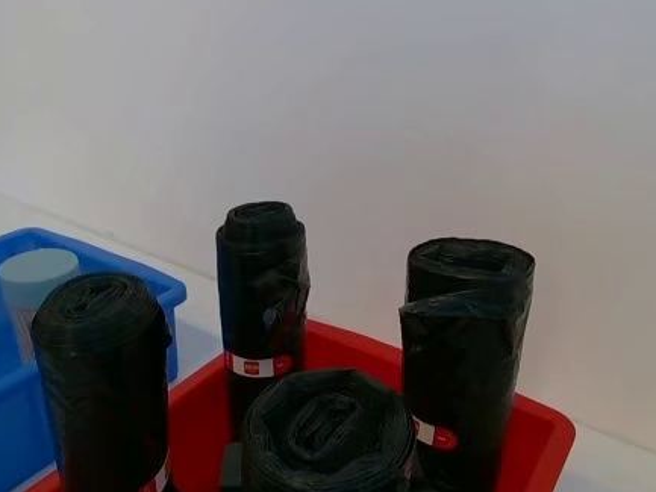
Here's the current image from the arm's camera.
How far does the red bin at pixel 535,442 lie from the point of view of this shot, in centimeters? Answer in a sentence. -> The red bin at pixel 535,442 lies at roughly 28.7cm from the camera.
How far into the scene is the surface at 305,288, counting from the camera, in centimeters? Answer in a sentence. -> The camera depth at the surface at 305,288 is 27.3cm.
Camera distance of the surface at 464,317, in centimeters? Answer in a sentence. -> From the viewpoint of this photo, the surface at 464,317 is 21.1cm away.
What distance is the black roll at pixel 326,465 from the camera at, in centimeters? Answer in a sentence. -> From the viewpoint of this photo, the black roll at pixel 326,465 is 12.8cm away.
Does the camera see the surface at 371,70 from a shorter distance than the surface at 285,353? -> No.
